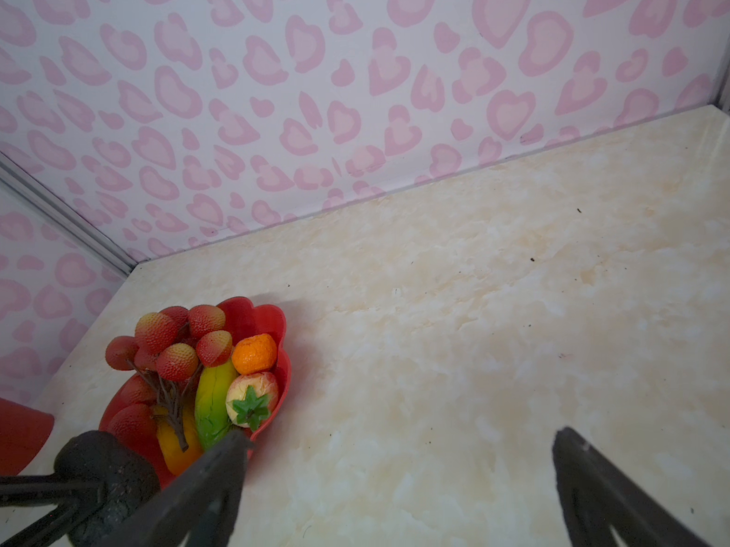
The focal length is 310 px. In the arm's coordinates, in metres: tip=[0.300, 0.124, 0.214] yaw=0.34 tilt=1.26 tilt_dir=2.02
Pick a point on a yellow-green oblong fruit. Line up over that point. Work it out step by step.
Yellow-green oblong fruit: at (212, 417)
Where the gripper would land: (488, 534)
Gap right in the image ≈ -0.261 m
Gap up in the image ≈ 0.098 m
Image right, in the arm's axes = (cos(yaw), sin(yaw)) = (cos(0.34), sin(0.34)) = (0.943, 0.333)
Image up, in the arm's axes = (-sin(yaw), cos(yaw)) = (-0.333, 0.943)
Move = gap right × image right + gap up × image up = -0.261 × (0.943, 0.333) + 0.098 × (-0.333, 0.943) = (-0.279, 0.006) m
Goal = tip + move = (0.300, 0.124) + (-0.279, 0.006) = (0.021, 0.130) m
Distance to move = √((-0.279)² + 0.006²) = 0.279 m
Lined up to begin with (within 0.02 m)? 0.279 ≥ 0.02, so no
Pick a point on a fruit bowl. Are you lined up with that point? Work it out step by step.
Fruit bowl: at (249, 321)
Where the gripper would land: (488, 534)
Gap right in the image ≈ -0.258 m
Gap up in the image ≈ 0.213 m
Image right, in the arm's axes = (cos(yaw), sin(yaw)) = (cos(0.34), sin(0.34)) = (0.943, 0.333)
Image up, in the arm's axes = (-sin(yaw), cos(yaw)) = (-0.333, 0.943)
Move = gap right × image right + gap up × image up = -0.258 × (0.943, 0.333) + 0.213 × (-0.333, 0.943) = (-0.314, 0.115) m
Goal = tip + move = (0.300, 0.124) + (-0.314, 0.115) = (-0.014, 0.239) m
Distance to move = √((-0.314)² + 0.115²) = 0.334 m
Lined up (within 0.02 m)? 0.334 ≥ 0.02, so no
